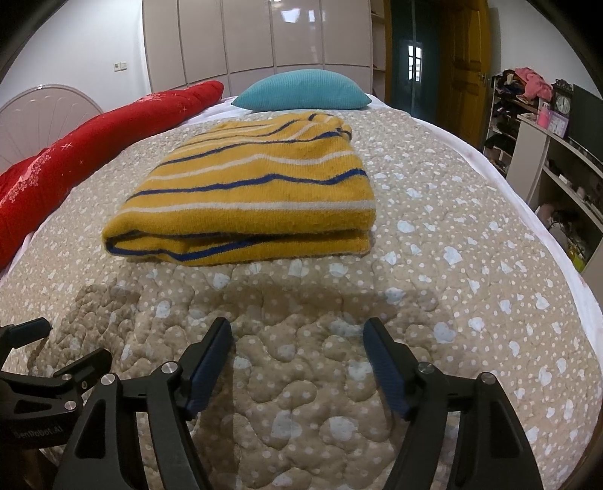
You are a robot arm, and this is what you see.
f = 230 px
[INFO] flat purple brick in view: false
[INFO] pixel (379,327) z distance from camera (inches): 3.9
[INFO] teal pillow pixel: (302,91)
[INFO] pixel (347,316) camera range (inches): 5.0
